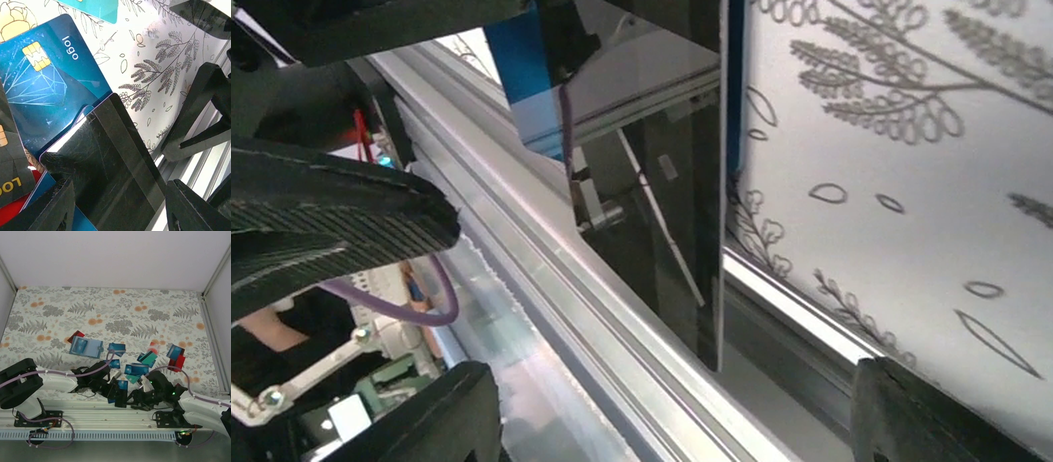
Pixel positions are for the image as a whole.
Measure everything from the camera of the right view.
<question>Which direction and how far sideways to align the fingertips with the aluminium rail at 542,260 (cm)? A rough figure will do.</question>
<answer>left 5 cm</answer>
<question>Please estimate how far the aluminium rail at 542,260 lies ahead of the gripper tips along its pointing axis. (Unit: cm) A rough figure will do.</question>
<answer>8 cm</answer>
